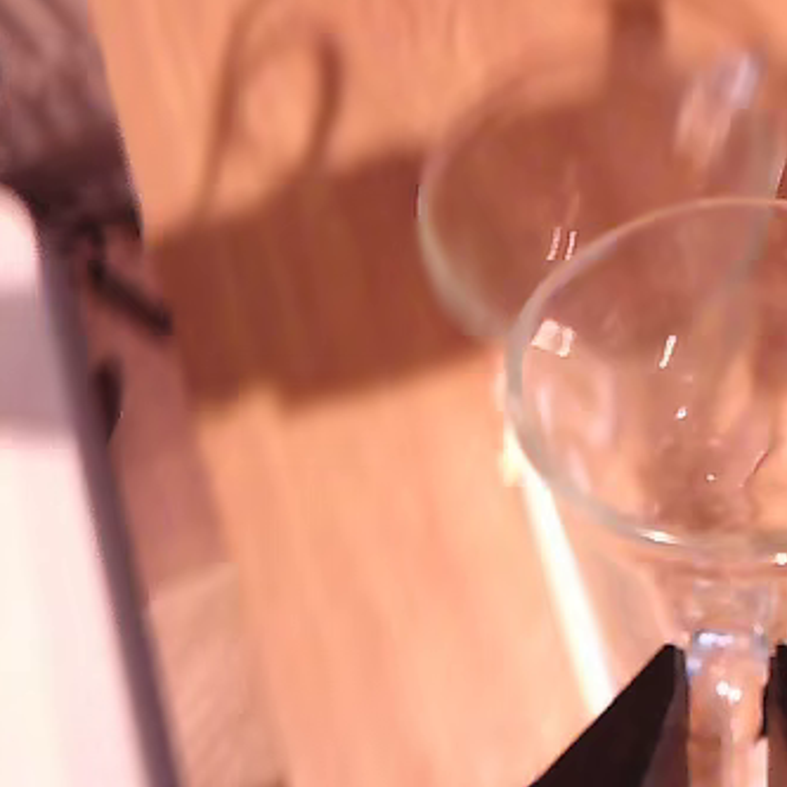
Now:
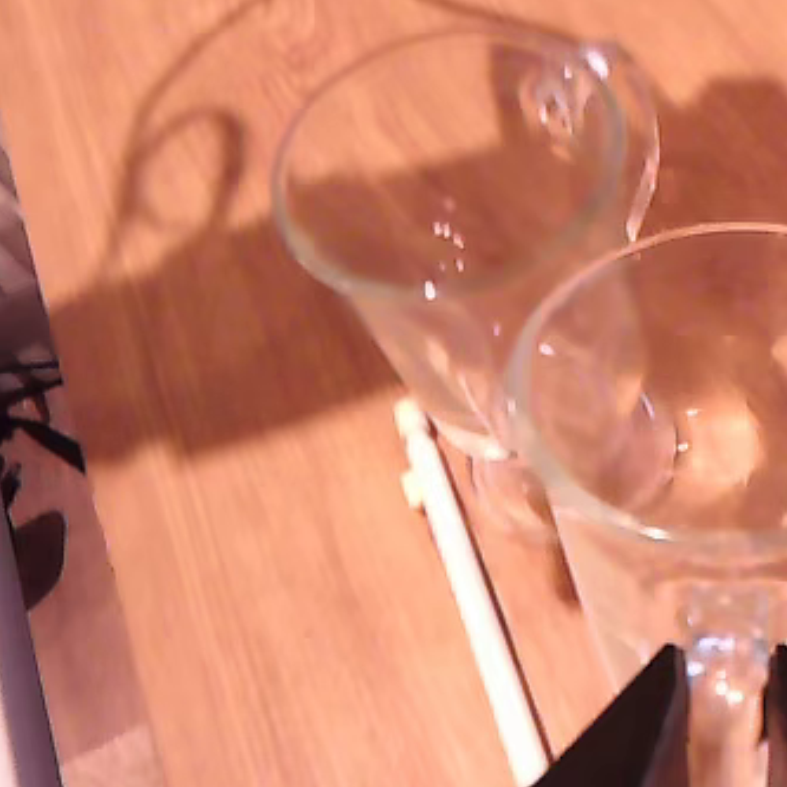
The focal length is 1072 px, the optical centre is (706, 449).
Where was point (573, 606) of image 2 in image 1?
hidden
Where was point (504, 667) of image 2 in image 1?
[598, 647]
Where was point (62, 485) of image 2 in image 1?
[120, 334]
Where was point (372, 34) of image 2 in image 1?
out of view
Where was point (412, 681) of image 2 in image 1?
[509, 651]
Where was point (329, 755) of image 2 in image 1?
[430, 716]
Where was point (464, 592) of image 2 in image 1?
[560, 569]
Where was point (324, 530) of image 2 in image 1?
[425, 493]
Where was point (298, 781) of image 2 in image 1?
[402, 739]
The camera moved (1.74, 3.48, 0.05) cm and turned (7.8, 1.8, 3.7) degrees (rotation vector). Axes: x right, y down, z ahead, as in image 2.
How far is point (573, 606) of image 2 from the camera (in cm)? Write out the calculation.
Match in image 1: hidden, so can't triangulate
Depth ~ 26.9 cm
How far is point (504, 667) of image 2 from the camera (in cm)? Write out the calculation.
Match in image 1: (598, 647)
Lens distortion: small
Without the rotation = (598, 647) rotated by (-7.8, -1.8, -3.7) degrees = (578, 812)
Shift in y = 812 - 667 = 145 px
Pixels from centre = 812 - 449 = 363 px
Depth = (focal length * move down - pixels from centre * move ahead) / shift = (1072 * 3.48 - 363 * 0.05) / 145 = (3730.56 - 18.15) / 145 = 3712.41 / 145 = 25.6 cm
